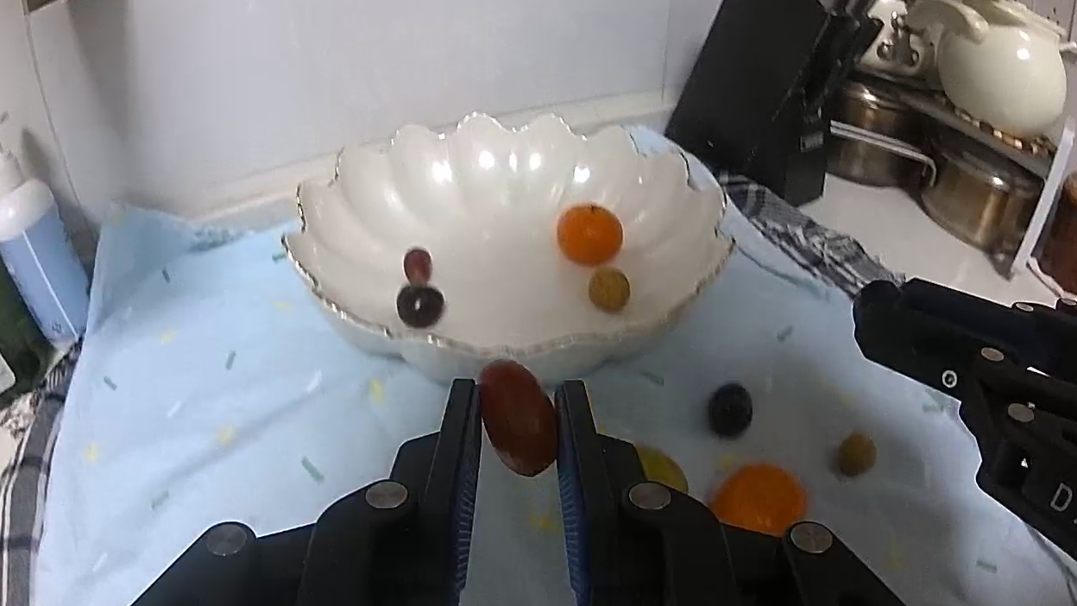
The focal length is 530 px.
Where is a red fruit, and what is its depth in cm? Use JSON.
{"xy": [519, 430], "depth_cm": 11.2}
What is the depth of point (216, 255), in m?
0.38
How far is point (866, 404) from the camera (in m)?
0.27
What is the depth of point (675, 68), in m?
0.56
